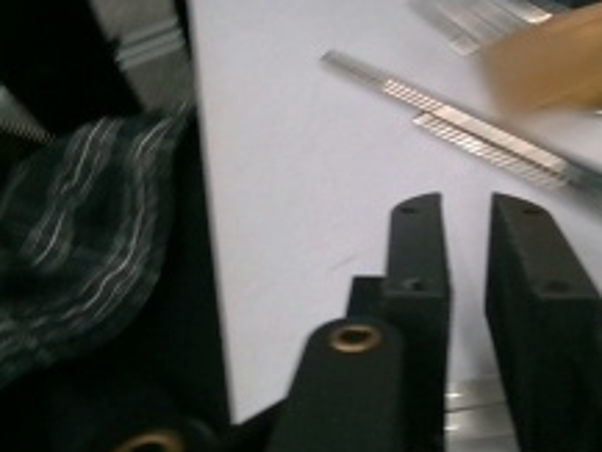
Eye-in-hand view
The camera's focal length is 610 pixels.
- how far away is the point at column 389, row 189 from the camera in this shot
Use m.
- It's about 0.144 m away.
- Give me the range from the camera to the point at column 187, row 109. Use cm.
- That's 24.0 cm.
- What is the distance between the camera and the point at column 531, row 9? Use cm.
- The camera is 14.8 cm from the point at column 531, row 9.
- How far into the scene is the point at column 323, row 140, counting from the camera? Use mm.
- Roughly 158 mm.
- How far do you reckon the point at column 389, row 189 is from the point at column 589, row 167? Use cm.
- I get 4.6 cm.
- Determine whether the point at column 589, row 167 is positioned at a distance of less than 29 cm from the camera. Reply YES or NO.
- YES.
